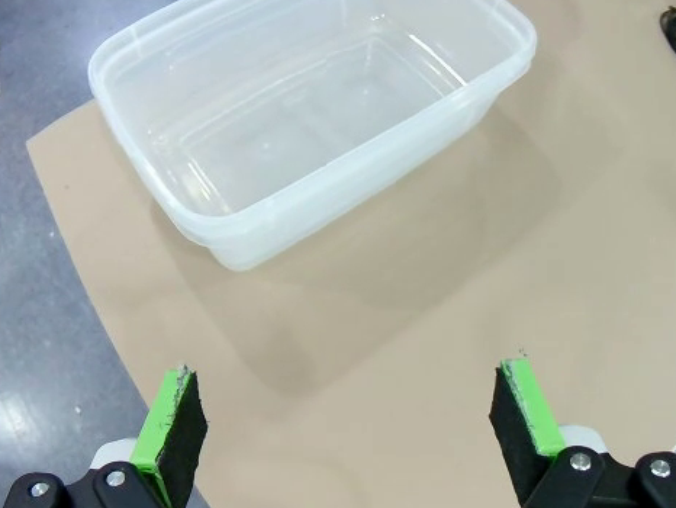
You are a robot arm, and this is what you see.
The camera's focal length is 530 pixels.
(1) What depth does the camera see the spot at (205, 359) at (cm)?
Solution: Maybe 38.8 centimetres.
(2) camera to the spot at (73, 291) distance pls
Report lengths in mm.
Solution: Its depth is about 1330 millimetres.
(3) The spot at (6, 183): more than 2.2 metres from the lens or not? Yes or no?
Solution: No
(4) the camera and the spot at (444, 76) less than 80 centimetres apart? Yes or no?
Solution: Yes
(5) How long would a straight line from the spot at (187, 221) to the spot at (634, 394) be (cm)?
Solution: Best guess: 38.0 centimetres.
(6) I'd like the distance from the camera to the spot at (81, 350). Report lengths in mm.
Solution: I'd estimate 1266 millimetres.
